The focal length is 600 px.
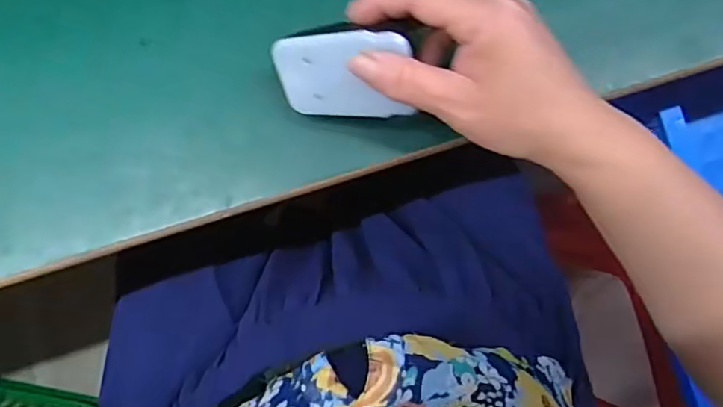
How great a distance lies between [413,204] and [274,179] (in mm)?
204

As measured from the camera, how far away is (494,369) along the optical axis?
36.5 cm

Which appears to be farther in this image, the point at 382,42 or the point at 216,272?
the point at 216,272

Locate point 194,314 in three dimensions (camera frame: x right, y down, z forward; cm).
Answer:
(-12.9, 8.6, 48.0)

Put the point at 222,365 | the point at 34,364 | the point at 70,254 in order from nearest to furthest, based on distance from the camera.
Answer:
the point at 70,254 → the point at 222,365 → the point at 34,364

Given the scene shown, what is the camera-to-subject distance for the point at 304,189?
1.100ft

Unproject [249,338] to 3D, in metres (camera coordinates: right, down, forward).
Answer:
(-0.080, 0.096, 0.439)

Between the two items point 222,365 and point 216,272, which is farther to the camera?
point 216,272

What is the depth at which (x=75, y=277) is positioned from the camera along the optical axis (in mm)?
1060

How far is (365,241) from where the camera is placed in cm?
50.9

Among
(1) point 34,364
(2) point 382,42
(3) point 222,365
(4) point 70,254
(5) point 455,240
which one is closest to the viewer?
(2) point 382,42

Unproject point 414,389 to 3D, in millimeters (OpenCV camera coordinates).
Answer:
(31, 105, 341)

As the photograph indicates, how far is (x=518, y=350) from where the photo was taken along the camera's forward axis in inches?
16.62

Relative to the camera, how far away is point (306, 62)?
0.293 m

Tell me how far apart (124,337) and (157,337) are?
4.1 cm

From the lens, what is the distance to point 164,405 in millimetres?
441

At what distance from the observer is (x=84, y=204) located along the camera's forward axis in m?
0.331

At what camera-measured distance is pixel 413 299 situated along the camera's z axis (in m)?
0.444

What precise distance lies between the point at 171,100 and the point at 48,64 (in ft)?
0.215

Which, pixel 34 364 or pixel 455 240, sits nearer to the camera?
pixel 455 240

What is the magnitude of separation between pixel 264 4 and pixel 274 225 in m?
0.456

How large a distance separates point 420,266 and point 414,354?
0.116 meters

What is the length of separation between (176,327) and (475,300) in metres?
0.231
